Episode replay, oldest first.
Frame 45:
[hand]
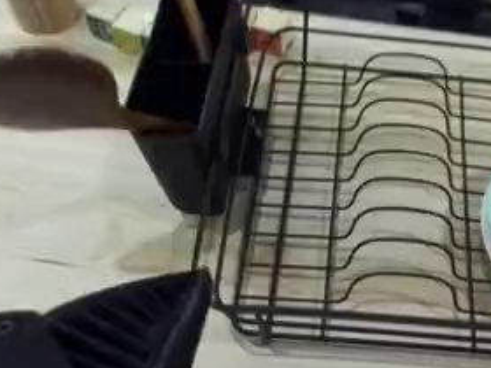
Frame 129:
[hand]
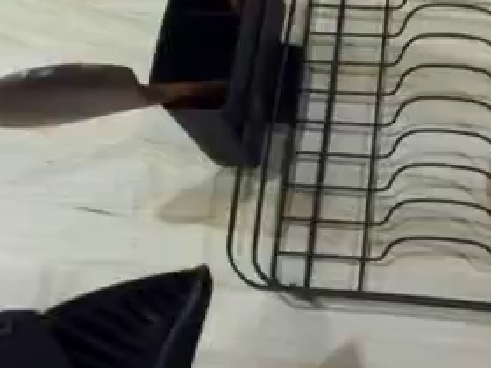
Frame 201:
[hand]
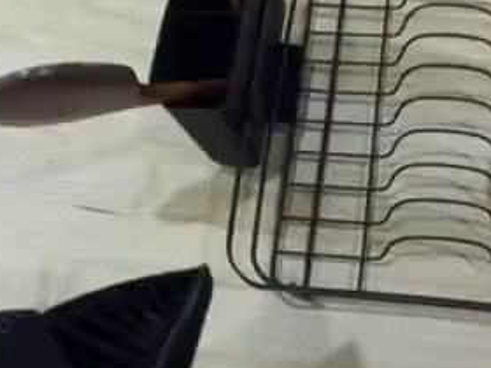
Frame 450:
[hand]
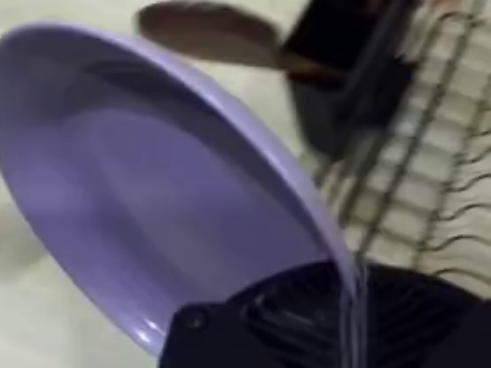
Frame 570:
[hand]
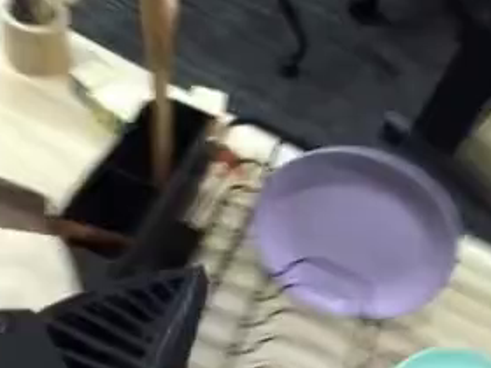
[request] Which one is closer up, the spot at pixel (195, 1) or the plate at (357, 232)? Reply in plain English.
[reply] Of the plate at (357, 232) and the spot at pixel (195, 1), the one nearer the lens is the plate at (357, 232).
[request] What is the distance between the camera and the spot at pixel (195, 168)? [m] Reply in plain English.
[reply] From where the picture was taken, the spot at pixel (195, 168) is about 0.515 meters away.
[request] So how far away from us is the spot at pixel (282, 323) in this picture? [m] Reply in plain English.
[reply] From the viewpoint of this photo, the spot at pixel (282, 323) is 0.566 meters away.
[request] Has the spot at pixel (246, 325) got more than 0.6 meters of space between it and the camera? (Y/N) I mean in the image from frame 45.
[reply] N
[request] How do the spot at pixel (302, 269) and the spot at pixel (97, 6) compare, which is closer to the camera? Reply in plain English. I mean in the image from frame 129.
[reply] Of the spot at pixel (302, 269) and the spot at pixel (97, 6), the lower depth value goes to the spot at pixel (302, 269).
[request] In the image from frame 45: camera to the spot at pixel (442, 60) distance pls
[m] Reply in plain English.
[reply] The spot at pixel (442, 60) lies at roughly 0.623 meters from the camera.
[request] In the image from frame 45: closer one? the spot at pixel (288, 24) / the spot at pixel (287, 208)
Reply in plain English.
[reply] Between the spot at pixel (288, 24) and the spot at pixel (287, 208), the lens is nearest to the spot at pixel (287, 208).
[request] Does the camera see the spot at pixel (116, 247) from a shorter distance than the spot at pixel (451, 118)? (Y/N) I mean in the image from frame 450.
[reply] Y
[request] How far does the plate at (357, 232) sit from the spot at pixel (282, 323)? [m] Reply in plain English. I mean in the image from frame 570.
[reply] The direct distance between the spot at pixel (282, 323) and the plate at (357, 232) works out to 0.105 meters.
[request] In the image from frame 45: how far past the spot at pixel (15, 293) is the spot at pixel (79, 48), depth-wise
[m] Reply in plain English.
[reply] The extra depth of the spot at pixel (79, 48) over the spot at pixel (15, 293) is 0.149 meters.
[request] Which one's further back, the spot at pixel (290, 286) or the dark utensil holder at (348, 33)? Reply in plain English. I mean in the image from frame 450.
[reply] Seen from the camera, of the spot at pixel (290, 286) and the dark utensil holder at (348, 33) the further one is the dark utensil holder at (348, 33).
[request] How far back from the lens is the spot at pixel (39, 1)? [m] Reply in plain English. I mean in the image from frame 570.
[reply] The depth at the spot at pixel (39, 1) is 0.661 meters.
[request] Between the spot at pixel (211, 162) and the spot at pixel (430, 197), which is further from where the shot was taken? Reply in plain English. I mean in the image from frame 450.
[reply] Of the spot at pixel (430, 197) and the spot at pixel (211, 162), the more distant from the viewpoint is the spot at pixel (430, 197).
